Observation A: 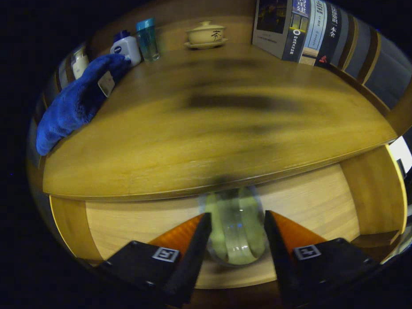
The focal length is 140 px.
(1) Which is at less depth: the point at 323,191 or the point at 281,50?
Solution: The closer one is the point at 323,191.
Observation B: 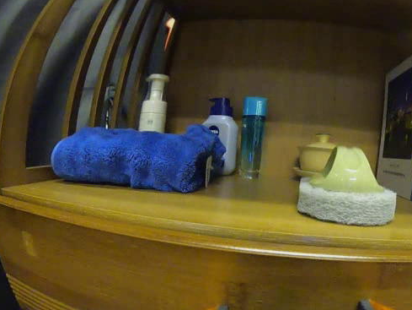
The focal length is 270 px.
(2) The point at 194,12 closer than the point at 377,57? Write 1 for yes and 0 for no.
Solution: 0
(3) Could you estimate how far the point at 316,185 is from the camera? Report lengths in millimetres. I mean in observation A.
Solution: Looks like 130 millimeters.
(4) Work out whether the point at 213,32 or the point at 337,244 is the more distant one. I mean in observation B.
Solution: The point at 213,32 is the more distant one.
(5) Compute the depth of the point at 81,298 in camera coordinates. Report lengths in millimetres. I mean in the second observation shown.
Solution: The depth is 173 millimeters.
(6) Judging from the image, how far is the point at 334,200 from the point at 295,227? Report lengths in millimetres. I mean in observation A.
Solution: Straight line: 98 millimeters.
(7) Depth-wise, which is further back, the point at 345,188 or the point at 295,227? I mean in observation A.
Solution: Looks like the point at 345,188.
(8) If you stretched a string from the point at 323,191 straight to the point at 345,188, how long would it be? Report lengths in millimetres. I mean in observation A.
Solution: ~43 millimeters
